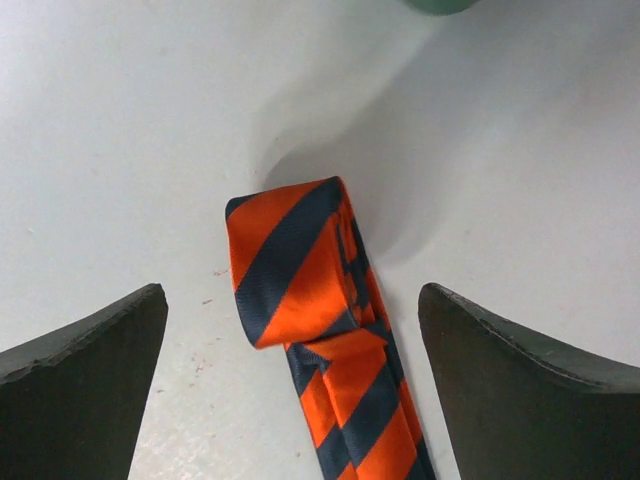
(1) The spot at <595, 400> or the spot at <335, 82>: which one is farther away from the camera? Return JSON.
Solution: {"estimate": "spot at <335, 82>"}
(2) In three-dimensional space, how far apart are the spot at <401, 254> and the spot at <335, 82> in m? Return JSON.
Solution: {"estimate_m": 0.092}
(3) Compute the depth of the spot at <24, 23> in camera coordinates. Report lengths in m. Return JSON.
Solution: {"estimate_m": 0.218}
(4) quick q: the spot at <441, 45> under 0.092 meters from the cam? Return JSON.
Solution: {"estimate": false}
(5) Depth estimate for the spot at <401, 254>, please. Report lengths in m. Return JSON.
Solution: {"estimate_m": 0.222}
